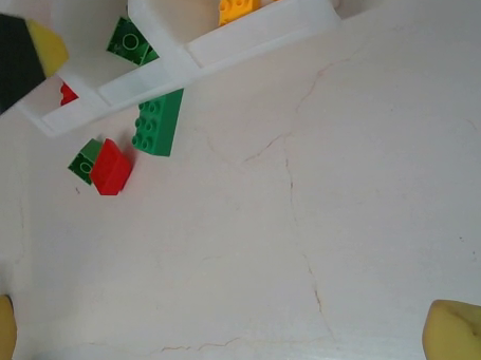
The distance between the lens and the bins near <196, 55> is 0.29 m.
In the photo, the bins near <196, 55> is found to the left of the gripper.
